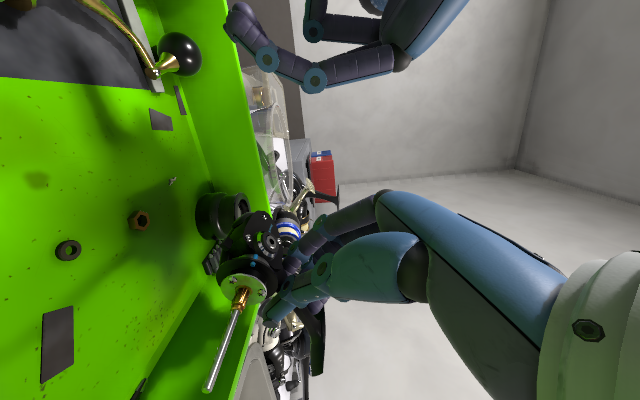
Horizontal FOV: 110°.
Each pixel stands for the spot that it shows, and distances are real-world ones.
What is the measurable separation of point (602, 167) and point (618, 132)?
20.0 centimetres

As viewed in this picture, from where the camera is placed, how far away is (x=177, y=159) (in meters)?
0.191

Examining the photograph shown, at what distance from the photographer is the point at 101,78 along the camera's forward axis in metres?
0.130

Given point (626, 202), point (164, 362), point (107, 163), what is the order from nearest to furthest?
point (107, 163) → point (164, 362) → point (626, 202)

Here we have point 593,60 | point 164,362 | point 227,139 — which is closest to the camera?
point 164,362

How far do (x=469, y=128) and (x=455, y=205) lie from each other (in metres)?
0.835

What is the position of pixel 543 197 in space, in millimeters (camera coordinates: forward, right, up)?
(1379, 1367, 15)

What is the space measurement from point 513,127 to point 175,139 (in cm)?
240.3

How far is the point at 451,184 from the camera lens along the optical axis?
174.0 centimetres

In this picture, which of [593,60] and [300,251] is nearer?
[300,251]

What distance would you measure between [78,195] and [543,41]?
2.524 m

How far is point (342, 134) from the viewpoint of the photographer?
6.031ft

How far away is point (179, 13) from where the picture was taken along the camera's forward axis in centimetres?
18.5

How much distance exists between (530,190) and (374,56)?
6.300 ft

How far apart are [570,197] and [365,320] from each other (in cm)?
154.8

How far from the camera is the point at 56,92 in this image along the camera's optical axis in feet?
0.352

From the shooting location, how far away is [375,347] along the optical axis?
0.620m

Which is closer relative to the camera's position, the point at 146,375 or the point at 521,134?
the point at 146,375

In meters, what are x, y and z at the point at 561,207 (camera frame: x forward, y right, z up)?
(1.243, 1.332, -0.041)

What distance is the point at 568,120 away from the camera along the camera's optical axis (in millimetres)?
1482

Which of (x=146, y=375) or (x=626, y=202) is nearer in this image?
(x=146, y=375)

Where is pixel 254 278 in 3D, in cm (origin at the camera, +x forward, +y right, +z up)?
(13.2, -3.8, -4.6)

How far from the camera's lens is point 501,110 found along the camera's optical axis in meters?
1.773
